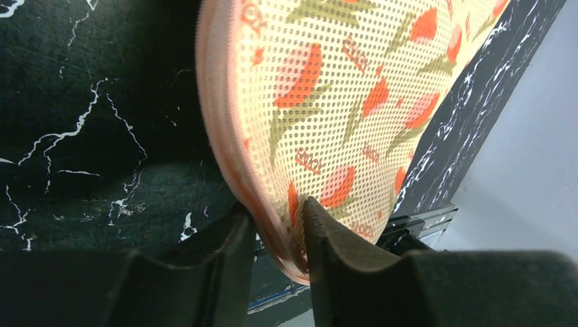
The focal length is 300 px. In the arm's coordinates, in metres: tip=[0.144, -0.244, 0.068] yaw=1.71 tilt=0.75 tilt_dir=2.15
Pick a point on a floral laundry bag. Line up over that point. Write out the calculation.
Floral laundry bag: pixel (328, 74)
Where the gripper would land: (224, 158)
Error right in the picture ≈ 0.031 m
Error up in the picture ≈ 0.057 m
Picture right, in the arm's axes = (cos(yaw), sin(yaw)) = (cos(1.71), sin(1.71)) = (-0.139, 0.990)
Picture up, in the arm's axes = (-sin(yaw), cos(yaw)) = (-0.990, -0.139)
Move = error right × picture right + error up × picture up = 0.031 × (-0.139, 0.990) + 0.057 × (-0.990, -0.139) = (-0.061, 0.023) m
New position = tip + move = (0.144, -0.244) + (-0.061, 0.023) = (0.083, -0.221) m
Distance to move = √((-0.061)² + 0.023²) = 0.065 m
Lined up before the move (within 0.02 m)? 0.065 ≥ 0.02, so no
